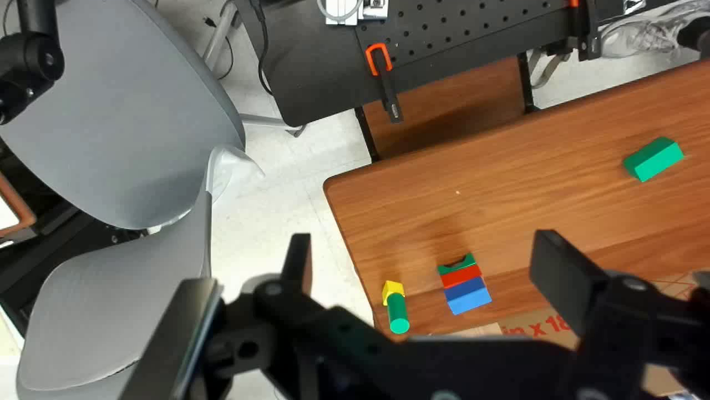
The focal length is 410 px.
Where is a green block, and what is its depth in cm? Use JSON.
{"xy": [647, 163], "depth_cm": 58.8}
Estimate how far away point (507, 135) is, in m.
0.589
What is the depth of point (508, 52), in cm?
57.9
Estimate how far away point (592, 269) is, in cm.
12.7
